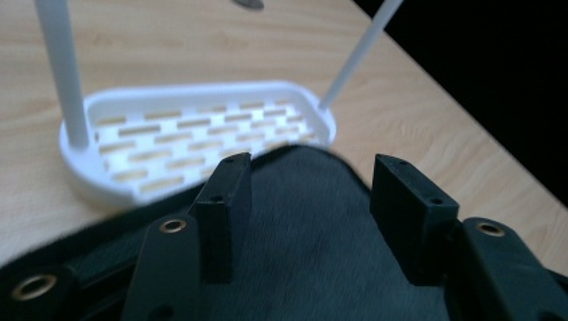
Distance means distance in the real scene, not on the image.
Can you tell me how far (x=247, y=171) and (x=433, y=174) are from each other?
0.242 metres

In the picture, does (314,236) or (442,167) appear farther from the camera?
(442,167)

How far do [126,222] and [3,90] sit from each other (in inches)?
4.27

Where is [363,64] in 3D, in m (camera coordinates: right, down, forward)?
(0.101, -0.122, 0.369)

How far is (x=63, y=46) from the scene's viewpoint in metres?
0.089

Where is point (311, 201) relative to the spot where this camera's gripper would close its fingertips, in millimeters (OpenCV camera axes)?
(6, 16, 59)

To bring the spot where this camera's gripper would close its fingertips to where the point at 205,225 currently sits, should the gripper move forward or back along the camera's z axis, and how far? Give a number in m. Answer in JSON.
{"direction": "back", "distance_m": 0.041}

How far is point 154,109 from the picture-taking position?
171 mm

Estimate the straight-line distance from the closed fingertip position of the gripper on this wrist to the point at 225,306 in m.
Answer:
0.069

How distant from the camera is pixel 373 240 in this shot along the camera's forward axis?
180 millimetres

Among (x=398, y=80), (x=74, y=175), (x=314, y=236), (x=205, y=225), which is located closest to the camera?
(x=205, y=225)

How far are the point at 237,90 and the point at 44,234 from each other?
0.430 feet

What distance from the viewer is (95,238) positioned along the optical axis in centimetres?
10.6

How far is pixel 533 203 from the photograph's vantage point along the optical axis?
329 millimetres

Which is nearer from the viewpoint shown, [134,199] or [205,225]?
[205,225]

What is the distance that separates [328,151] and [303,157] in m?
0.022

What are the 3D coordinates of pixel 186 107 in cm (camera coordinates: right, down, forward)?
(-6.2, -3.4, 18.5)

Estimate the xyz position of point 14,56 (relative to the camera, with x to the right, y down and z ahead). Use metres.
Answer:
(-0.161, -0.062, 0.172)

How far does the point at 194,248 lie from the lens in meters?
0.060

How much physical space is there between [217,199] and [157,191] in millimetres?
83

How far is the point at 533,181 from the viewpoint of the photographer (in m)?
0.366

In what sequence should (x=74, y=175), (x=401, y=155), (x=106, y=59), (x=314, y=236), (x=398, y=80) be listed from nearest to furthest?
(x=74, y=175) → (x=314, y=236) → (x=106, y=59) → (x=401, y=155) → (x=398, y=80)

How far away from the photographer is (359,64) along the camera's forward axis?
36.4 cm

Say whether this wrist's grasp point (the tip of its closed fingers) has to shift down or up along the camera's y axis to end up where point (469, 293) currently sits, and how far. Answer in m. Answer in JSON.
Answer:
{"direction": "down", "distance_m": 0.020}

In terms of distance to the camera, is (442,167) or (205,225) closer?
(205,225)

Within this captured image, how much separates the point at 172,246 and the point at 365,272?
0.137m

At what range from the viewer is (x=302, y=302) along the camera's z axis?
0.145 m
